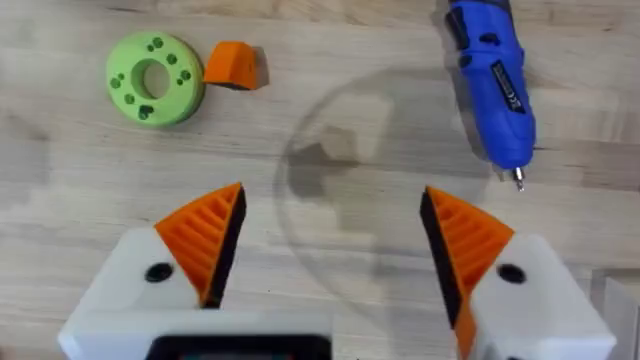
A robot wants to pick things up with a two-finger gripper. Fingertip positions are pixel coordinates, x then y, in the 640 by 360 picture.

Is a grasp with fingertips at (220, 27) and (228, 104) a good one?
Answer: Yes

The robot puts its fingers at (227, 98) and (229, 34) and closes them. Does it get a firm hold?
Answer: Yes

